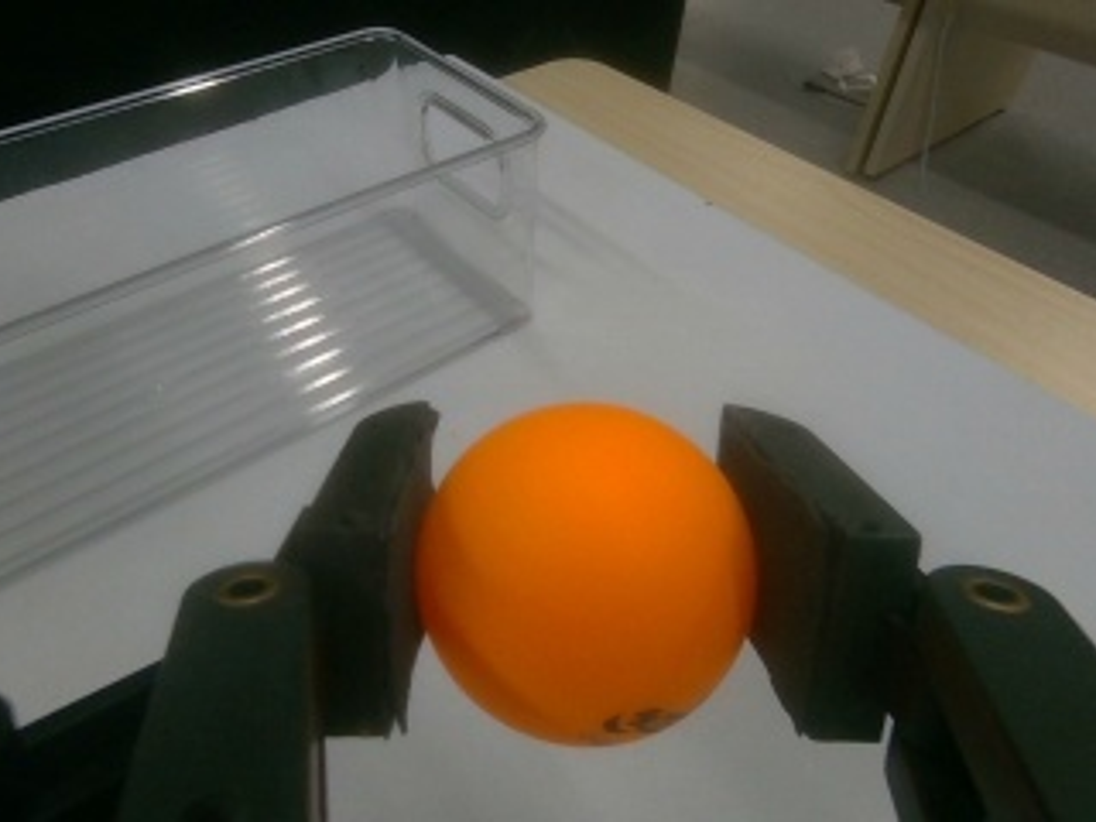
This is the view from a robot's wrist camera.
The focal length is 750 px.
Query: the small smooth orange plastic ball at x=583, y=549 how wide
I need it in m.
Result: around 0.034 m
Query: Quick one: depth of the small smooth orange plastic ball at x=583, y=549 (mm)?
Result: around 65 mm
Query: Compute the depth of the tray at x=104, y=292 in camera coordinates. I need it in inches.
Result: around 6.6 in
